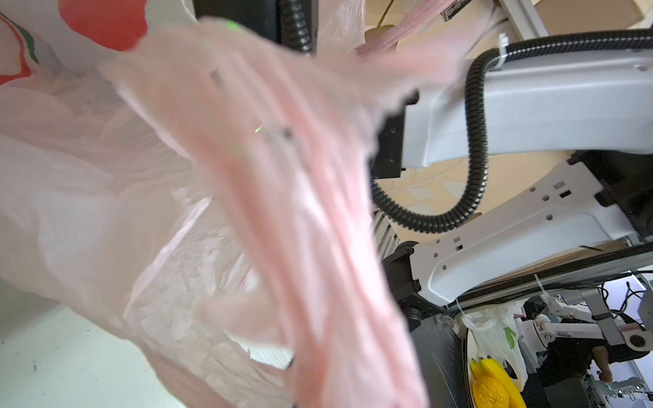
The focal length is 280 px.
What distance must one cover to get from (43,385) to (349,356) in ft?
0.793

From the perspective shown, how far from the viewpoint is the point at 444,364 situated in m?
0.589

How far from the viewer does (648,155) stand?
0.199 metres

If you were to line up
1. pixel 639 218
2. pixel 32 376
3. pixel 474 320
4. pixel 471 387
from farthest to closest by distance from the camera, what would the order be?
pixel 474 320
pixel 471 387
pixel 639 218
pixel 32 376

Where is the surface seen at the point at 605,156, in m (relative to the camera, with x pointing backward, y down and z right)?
(-0.224, -0.036, 0.228)

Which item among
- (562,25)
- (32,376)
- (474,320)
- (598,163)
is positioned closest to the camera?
(32,376)

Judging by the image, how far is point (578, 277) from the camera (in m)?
0.548

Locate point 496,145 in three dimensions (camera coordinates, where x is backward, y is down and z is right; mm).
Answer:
(-188, -37, 116)

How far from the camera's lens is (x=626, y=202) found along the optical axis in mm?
204

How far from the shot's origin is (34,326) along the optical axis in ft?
0.640

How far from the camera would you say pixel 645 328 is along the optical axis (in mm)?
576

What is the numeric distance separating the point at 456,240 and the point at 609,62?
0.619 ft

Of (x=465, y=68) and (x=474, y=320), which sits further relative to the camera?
(x=474, y=320)

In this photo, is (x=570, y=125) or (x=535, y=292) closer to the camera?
(x=570, y=125)

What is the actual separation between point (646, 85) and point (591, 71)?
0.030 meters

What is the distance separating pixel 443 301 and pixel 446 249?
62mm

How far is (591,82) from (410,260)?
23.3 cm

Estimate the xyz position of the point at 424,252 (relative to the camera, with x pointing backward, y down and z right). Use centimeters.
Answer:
(-33.4, 5.5, 11.9)

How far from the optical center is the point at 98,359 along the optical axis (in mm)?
211

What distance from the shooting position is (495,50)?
16.7cm

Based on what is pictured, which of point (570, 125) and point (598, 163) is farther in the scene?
point (598, 163)

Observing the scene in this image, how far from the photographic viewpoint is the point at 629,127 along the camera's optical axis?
17.4 centimetres

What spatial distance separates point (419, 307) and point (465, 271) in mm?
75
